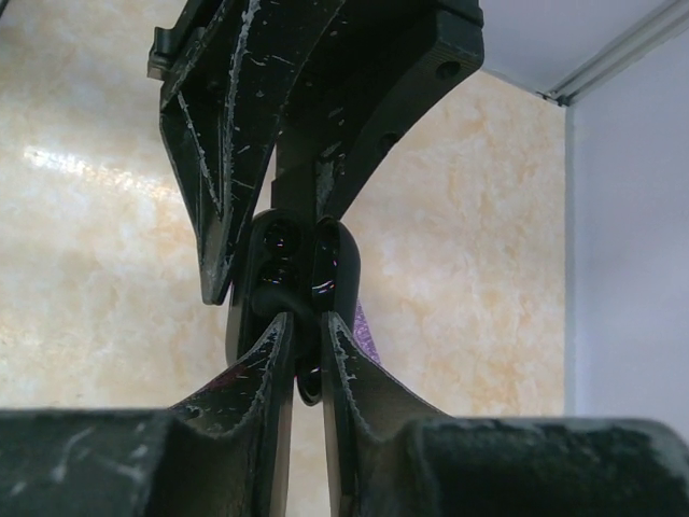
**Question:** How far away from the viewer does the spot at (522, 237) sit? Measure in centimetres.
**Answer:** 62.0 cm

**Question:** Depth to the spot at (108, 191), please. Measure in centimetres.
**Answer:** 43.2 cm

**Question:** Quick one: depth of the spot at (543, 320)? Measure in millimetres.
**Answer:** 597 mm

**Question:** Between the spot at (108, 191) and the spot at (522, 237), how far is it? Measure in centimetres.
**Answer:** 49.6 cm

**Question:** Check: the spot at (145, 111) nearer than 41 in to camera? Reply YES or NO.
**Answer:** YES

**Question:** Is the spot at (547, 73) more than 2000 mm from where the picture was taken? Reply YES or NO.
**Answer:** NO

